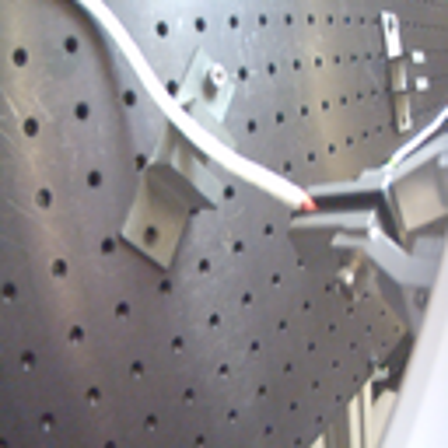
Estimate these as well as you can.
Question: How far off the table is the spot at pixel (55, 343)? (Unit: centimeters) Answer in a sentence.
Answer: Its height is 0 cm.

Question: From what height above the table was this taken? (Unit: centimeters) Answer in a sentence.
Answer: It's 17 cm up.

